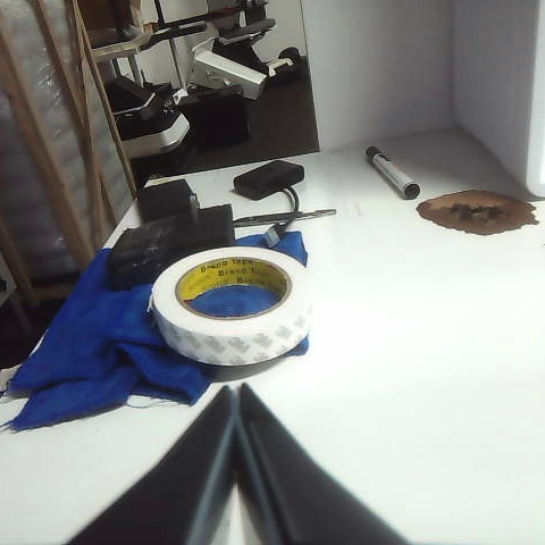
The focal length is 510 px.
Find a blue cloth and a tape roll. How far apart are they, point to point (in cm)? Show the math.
Blue cloth: at (103, 352), depth ≈ 38.3 cm
Tape roll: at (258, 337), depth ≈ 32.6 cm
Gap across the image ≈ 11.3 cm
Depth gap = 38.3 - 32.6 = 5.7 cm
Total distance = √(gap across the image² + depth gap²) = √(11.3² + 5.7²) = 12.7 cm
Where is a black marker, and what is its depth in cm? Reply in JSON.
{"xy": [378, 161], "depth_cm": 59.8}
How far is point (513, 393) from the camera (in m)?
0.299
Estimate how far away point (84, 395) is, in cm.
35.3
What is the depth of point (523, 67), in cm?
44.2
